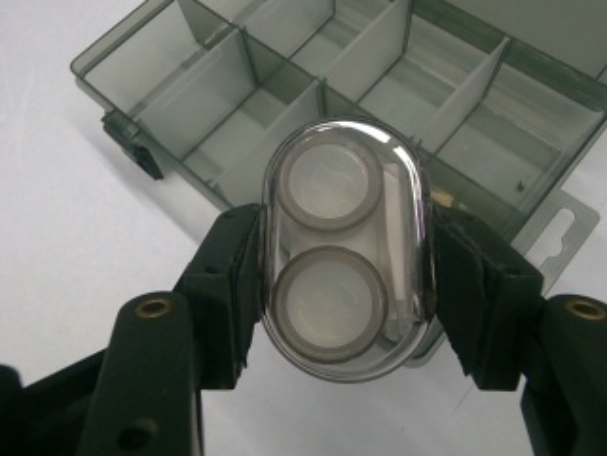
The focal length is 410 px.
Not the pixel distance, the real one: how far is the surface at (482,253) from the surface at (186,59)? around 20.9 cm
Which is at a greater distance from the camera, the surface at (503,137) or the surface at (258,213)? the surface at (503,137)
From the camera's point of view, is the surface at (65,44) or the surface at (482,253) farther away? the surface at (65,44)
